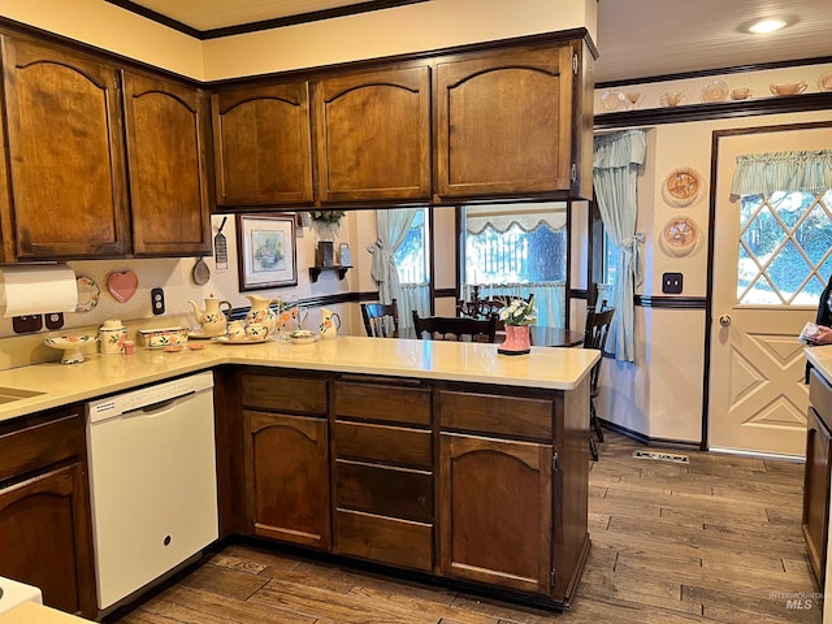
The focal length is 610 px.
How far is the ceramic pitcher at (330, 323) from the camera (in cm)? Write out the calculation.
Edges: (326, 308), (326, 338)
True span ≈ 15.7 cm
Span in the image = 338 − 308 = 30 px
Distance from the camera = focal length × true span / span in the image = 610 × 15.7 / 30 = 319.2 cm
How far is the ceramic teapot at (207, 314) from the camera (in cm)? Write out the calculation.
Edges: (189, 305), (231, 305)
True span ≈ 21.7 cm
Span in the image = 231 − 189 = 42 px
Distance from the camera = focal length × true span / span in the image = 610 × 21.7 / 42 = 315.2 cm
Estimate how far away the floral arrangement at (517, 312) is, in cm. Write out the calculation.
Edges: (498, 312), (536, 312)
True span ≈ 16.0 cm
Span in the image = 536 − 498 = 38 px
Distance from the camera = focal length × true span / span in the image = 610 × 16.0 / 38 = 256.8 cm
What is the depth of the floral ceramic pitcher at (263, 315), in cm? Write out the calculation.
Edges: (268, 298), (268, 335)
True span ≈ 19.3 cm
Span in the image = 335 − 298 = 37 px
Distance from the camera = focal length × true span / span in the image = 610 × 19.3 / 37 = 318.2 cm
